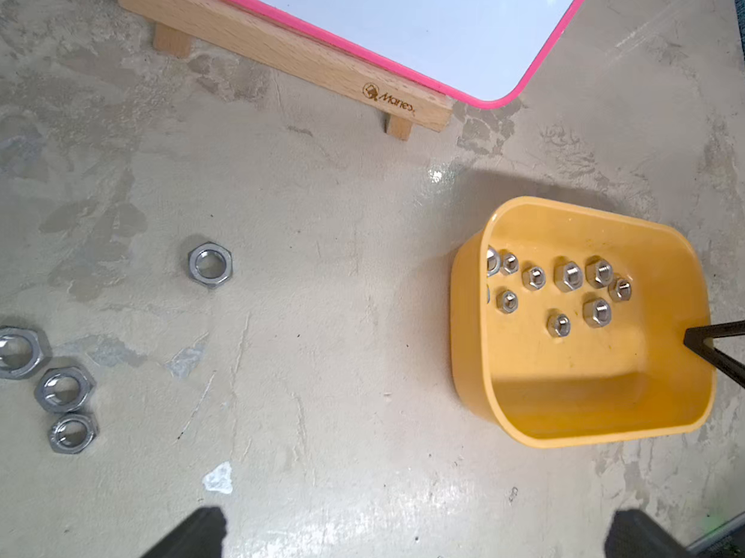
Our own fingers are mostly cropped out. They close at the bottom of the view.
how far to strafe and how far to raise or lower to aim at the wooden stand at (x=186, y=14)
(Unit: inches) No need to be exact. 5 inches to the left, 5 inches up
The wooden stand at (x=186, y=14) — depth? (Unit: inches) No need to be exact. 8 inches
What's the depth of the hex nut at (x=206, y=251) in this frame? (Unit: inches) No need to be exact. 10 inches
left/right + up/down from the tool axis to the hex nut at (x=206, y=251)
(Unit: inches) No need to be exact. 5 inches to the left, 0 inches up
